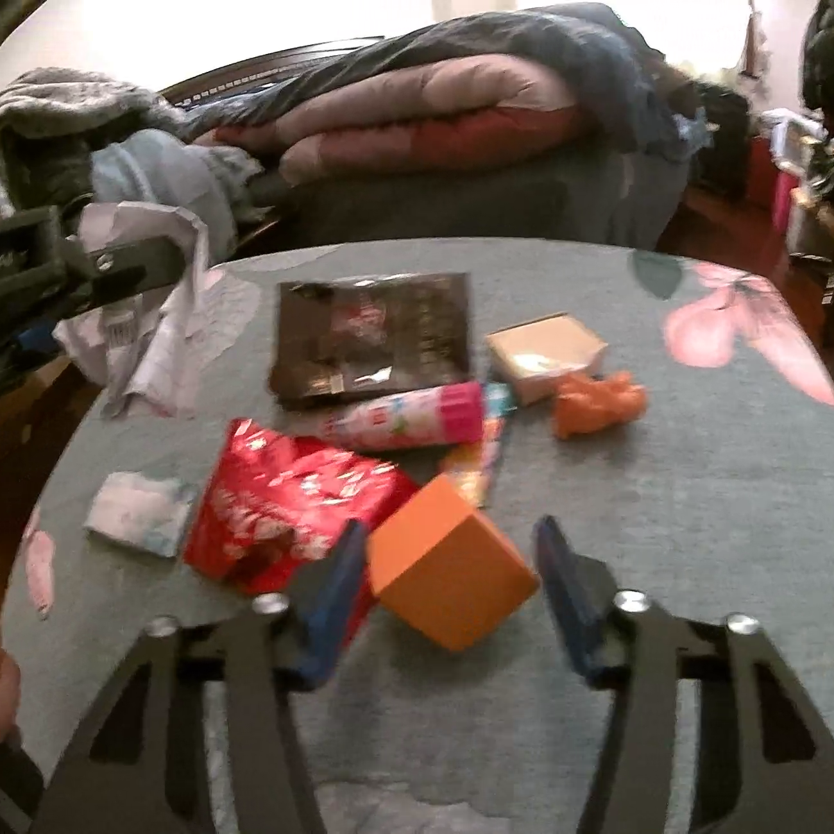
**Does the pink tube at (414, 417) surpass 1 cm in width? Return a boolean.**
true

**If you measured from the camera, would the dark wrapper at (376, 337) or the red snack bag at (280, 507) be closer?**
red snack bag

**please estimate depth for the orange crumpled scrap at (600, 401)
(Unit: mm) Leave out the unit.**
154

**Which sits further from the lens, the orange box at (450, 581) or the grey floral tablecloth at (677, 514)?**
grey floral tablecloth

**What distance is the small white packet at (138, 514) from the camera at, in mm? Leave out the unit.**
151

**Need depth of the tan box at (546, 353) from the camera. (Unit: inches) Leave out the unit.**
7.0

